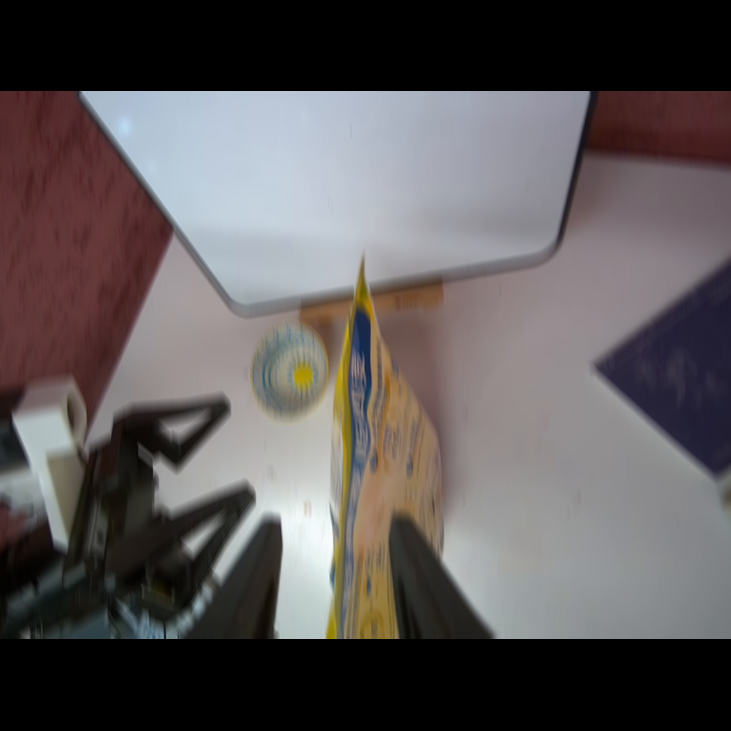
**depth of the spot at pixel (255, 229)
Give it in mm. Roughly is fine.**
approx. 343 mm

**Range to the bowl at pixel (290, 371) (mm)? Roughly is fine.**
approx. 461 mm

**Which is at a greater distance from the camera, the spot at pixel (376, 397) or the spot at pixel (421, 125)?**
the spot at pixel (421, 125)

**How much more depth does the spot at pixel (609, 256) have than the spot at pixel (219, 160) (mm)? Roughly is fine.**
approx. 105 mm

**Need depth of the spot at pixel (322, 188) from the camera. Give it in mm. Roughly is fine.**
approx. 307 mm

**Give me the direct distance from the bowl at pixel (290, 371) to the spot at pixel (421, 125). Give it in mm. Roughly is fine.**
approx. 323 mm

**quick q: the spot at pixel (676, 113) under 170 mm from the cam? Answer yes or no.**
no

